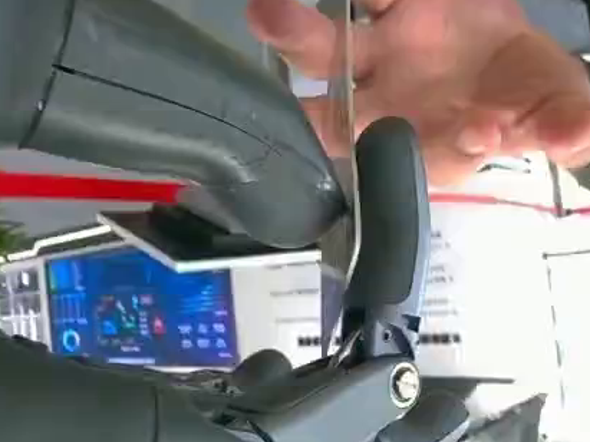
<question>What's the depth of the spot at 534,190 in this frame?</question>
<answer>5.41 meters</answer>
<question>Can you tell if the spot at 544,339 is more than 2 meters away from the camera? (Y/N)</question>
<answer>Y</answer>
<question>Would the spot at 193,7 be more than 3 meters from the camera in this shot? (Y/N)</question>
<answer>N</answer>
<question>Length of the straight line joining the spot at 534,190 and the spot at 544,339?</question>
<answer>1.34 meters</answer>
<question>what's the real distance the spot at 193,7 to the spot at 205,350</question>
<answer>5.77 meters</answer>
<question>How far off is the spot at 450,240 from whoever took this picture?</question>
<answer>5.20 meters</answer>
